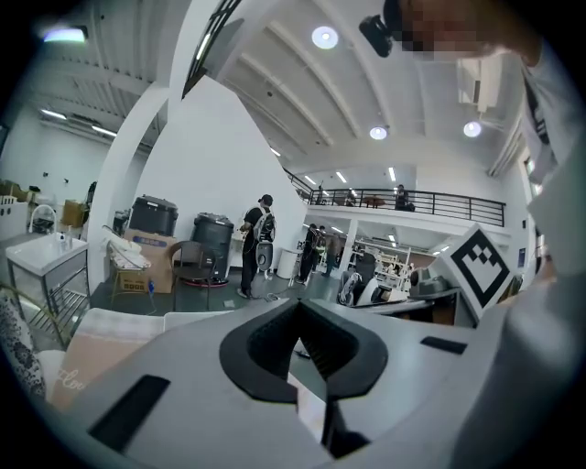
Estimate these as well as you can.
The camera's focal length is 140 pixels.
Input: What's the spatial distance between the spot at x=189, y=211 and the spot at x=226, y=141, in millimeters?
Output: 1414 mm.
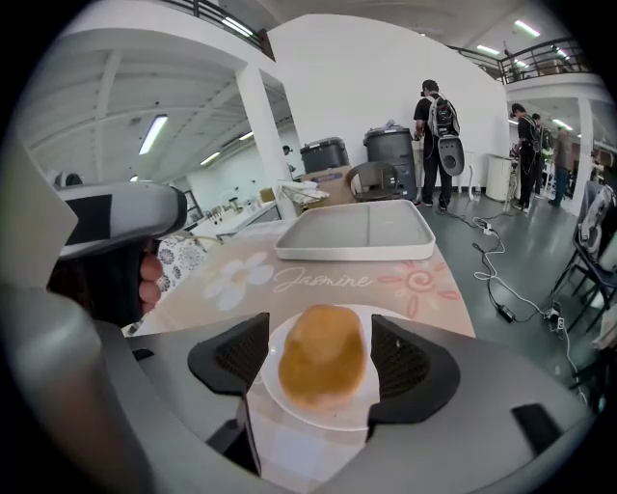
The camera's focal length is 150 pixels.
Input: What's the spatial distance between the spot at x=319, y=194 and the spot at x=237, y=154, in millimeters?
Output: 4769 mm.
